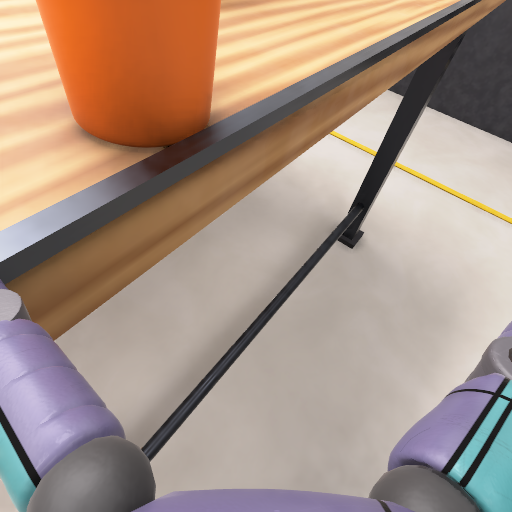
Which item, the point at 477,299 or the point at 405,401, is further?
the point at 477,299

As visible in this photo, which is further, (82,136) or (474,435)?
(82,136)

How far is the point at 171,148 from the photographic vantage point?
0.132m

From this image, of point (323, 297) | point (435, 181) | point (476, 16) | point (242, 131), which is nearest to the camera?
point (242, 131)

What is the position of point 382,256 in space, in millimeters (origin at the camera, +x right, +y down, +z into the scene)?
(493, 2, 1330)

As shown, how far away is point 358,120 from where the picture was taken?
6.693 feet

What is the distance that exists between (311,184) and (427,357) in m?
0.859

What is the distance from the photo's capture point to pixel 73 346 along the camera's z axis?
36.54 inches

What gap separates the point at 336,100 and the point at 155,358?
2.852 ft

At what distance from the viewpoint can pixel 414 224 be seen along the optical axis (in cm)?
148.6

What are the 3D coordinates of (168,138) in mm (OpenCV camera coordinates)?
(-35, -46, 135)

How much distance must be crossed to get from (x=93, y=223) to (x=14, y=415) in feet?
0.258

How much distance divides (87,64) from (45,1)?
1.8cm

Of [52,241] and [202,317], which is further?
[202,317]

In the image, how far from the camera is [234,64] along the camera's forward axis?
0.202 m

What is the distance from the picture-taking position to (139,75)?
0.113m

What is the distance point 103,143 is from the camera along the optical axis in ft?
0.440

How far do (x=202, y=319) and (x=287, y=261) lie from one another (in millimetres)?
384

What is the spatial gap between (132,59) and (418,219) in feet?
5.250

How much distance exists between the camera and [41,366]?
1.76 inches

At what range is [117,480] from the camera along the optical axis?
0.113 feet

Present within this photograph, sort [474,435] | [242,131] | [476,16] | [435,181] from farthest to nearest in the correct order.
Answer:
[435,181]
[476,16]
[242,131]
[474,435]

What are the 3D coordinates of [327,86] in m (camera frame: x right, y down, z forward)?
(0.042, -0.100, 0.201)
